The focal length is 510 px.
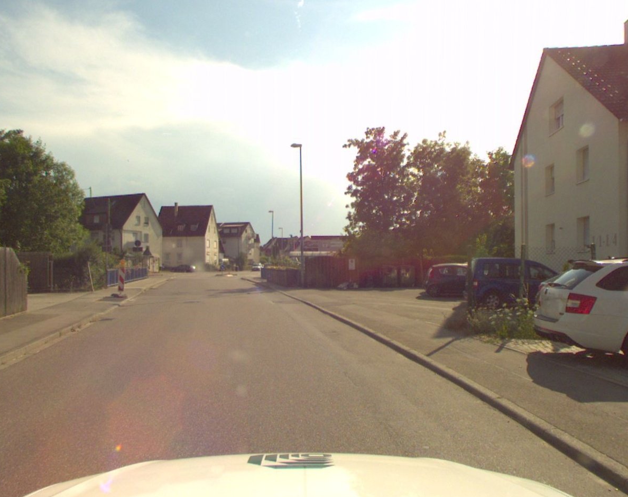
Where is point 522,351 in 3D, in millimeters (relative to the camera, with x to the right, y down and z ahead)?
(3278, 1618, 8352)

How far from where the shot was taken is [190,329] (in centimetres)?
1244

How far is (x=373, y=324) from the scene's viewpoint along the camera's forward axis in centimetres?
1238

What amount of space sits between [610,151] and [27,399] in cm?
1919

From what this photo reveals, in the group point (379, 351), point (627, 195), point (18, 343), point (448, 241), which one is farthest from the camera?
point (448, 241)

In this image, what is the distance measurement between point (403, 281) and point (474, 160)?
15.1 metres

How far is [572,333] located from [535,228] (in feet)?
69.6

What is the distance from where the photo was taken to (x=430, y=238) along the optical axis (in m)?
38.6

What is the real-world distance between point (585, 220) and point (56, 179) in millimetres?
36380

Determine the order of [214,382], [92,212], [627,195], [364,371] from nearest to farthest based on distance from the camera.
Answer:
1. [214,382]
2. [364,371]
3. [627,195]
4. [92,212]

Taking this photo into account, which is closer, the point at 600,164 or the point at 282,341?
the point at 282,341

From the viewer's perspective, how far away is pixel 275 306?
18.2m

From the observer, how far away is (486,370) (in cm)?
717

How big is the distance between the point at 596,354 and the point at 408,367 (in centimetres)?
246

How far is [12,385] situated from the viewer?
7.07m

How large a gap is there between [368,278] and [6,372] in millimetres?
24700

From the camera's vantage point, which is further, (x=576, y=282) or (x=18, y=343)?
(x=18, y=343)

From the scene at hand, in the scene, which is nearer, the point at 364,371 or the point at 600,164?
the point at 364,371

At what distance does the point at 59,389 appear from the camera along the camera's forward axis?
6716 mm

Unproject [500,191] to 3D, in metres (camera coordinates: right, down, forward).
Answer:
(13.95, -4.17, 39.76)

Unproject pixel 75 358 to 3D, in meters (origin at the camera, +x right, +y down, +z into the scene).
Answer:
(-4.35, 1.97, 9.02)

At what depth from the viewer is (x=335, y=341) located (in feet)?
34.1

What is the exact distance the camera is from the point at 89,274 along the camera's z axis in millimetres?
27472
